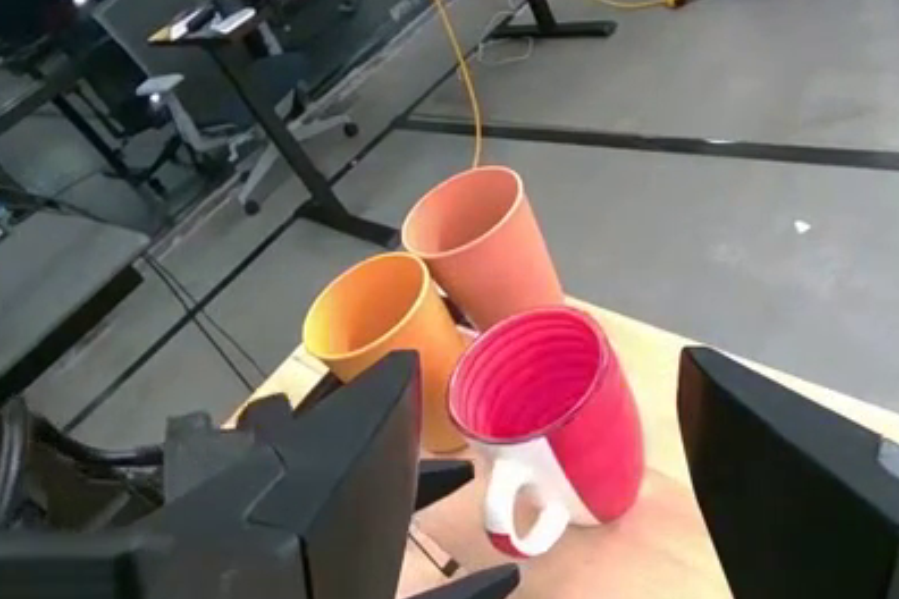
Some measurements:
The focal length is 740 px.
Please tell me if, in the camera image, the end effector must shift up or down to be aimed at the red mug at [557, 466].
[1] up
[2] down
Answer:
2
What is the remaining forward travel for the fingers to reach the red mug at [557, 466]?
[1] 6.3 centimeters
[2] 34.1 centimeters
[3] 19.4 centimeters
[4] 11.1 centimeters
Answer:
3
